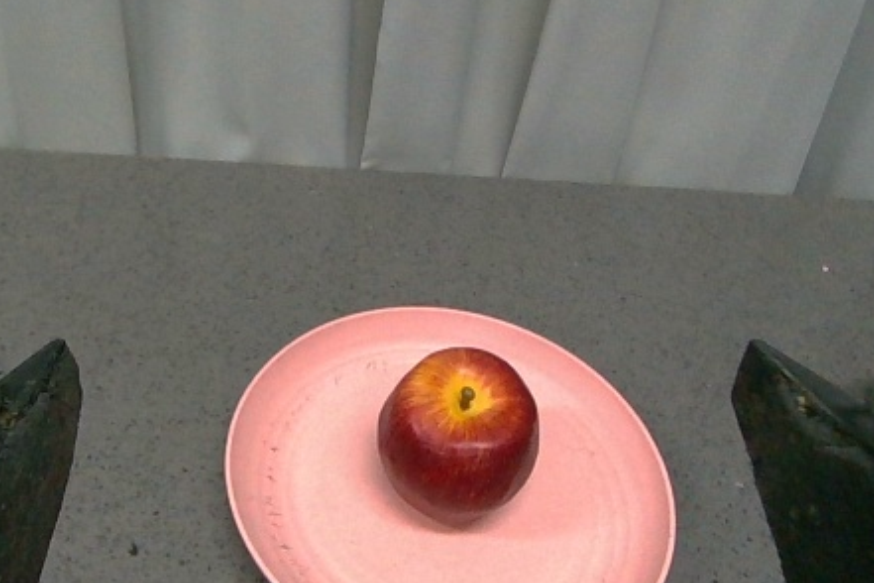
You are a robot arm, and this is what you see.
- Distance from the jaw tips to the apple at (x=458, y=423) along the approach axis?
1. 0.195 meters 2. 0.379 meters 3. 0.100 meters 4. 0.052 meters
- 1
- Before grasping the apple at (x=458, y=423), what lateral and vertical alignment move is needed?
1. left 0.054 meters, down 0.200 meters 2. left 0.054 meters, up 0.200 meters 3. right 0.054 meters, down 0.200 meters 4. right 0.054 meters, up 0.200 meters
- 3
